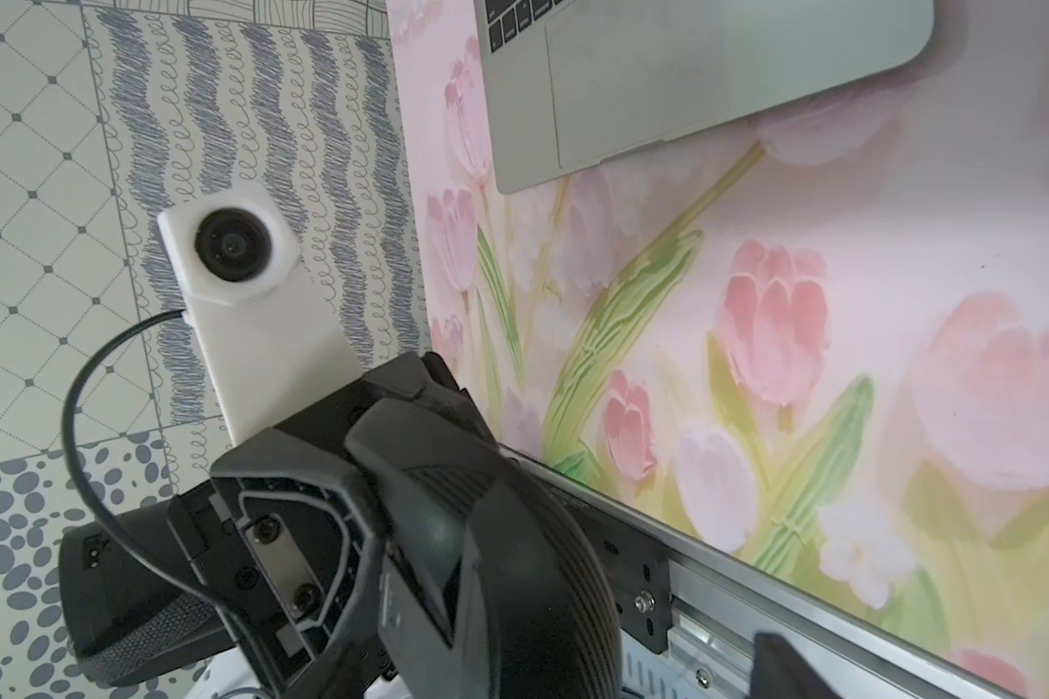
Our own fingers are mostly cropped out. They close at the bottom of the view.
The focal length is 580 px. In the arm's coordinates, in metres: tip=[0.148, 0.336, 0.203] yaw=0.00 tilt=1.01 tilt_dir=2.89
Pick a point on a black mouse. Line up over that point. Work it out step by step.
Black mouse: pixel (519, 623)
Where the gripper would land: (555, 670)
Error right in the picture ≈ -0.004 m
Error up in the picture ≈ 0.008 m
Picture right, in the arm's axes = (cos(yaw), sin(yaw)) = (cos(0.00), sin(0.00)) = (1.000, 0.000)
Picture up, in the arm's axes = (-sin(yaw), cos(yaw)) = (0.000, 1.000)
Move = error right × picture right + error up × picture up = -0.004 × (1.000, 0.000) + 0.008 × (0.000, 1.000) = (-0.004, 0.008) m
New position = tip + move = (0.148, 0.336) + (-0.004, 0.008) = (0.144, 0.344) m
Distance to move = √((-0.004)² + 0.008²) = 0.009 m
Lined up before moving (within 0.02 m)? 0.009 < 0.02, so yes
